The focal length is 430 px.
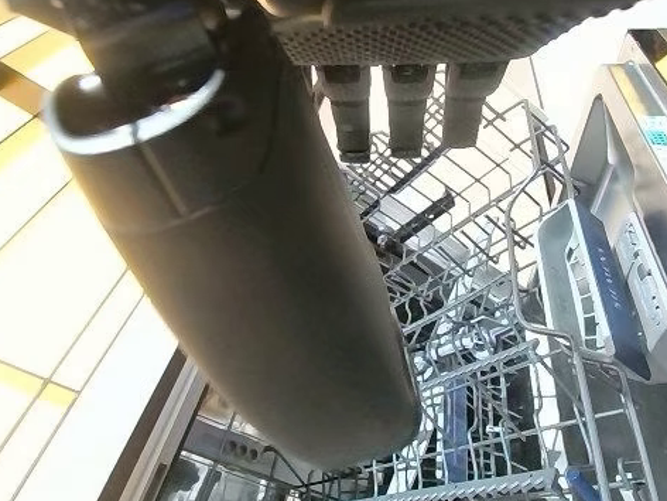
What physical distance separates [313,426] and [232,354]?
22mm

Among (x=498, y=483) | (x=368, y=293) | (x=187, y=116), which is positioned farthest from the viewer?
(x=498, y=483)

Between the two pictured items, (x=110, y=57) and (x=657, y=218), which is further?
(x=657, y=218)

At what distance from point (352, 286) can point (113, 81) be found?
0.04 metres

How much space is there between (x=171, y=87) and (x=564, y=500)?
0.32 meters

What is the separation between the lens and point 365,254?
0.249 ft

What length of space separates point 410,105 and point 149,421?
35.8 centimetres

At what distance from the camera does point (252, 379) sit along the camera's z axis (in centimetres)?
7.1

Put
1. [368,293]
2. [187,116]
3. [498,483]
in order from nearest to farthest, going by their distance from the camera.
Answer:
[187,116]
[368,293]
[498,483]

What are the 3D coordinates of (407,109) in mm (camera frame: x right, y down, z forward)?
(26, -50, 147)

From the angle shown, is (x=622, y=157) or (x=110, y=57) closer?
(x=110, y=57)

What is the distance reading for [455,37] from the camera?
69 mm

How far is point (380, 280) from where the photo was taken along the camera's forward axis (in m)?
0.08

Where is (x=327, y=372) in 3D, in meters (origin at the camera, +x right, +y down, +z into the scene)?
(-0.001, 0.021, 0.073)

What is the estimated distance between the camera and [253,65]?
52mm

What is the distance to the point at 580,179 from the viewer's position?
55.5 cm

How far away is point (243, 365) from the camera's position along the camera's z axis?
69 millimetres

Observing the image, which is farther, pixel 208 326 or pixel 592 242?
pixel 592 242

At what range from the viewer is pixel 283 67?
5.6cm

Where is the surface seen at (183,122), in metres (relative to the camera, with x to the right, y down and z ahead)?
(-0.017, -0.014, 0.049)

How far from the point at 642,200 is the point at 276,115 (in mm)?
436

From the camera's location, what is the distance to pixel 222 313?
0.06 m

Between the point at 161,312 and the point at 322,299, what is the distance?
0.079ft
